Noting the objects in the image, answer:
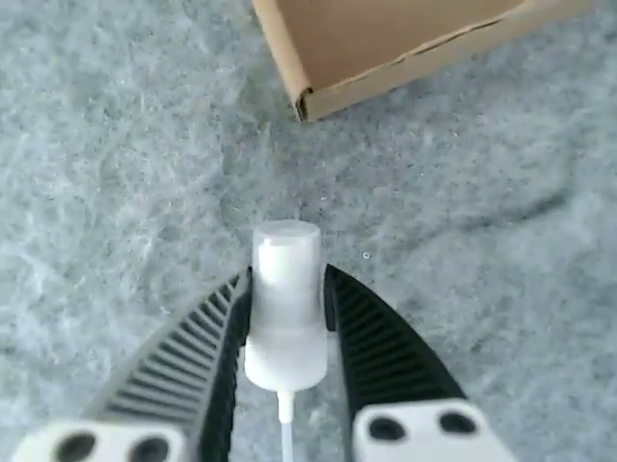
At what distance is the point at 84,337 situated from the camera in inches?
6.60

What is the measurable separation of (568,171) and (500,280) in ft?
0.14

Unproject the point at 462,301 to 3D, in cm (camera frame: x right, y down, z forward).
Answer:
(5.6, 2.4, 15.7)

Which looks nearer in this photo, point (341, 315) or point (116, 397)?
point (116, 397)

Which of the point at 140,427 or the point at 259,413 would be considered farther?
the point at 259,413

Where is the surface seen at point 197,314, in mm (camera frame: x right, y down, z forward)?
(-28, 20, 108)

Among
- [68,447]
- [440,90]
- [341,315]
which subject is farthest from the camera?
[440,90]

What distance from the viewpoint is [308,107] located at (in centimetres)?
14.2

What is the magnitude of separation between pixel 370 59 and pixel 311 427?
137 millimetres

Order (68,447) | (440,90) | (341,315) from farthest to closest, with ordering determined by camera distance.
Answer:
1. (440,90)
2. (341,315)
3. (68,447)

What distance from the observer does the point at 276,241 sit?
0.12 meters

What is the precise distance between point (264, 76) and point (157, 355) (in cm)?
10.0

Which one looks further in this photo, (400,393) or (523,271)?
(523,271)

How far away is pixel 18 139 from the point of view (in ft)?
0.52

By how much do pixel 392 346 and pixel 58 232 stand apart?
13.1 cm

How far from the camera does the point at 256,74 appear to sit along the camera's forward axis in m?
0.15

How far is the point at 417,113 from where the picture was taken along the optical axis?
0.15 meters

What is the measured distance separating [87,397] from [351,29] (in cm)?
16.9

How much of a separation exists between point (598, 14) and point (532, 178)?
5.7 centimetres

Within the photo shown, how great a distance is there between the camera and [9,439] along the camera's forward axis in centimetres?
17.7

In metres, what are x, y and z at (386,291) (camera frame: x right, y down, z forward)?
(0.028, 0.020, 0.158)

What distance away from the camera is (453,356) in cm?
16.0

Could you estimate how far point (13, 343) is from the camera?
17.0cm
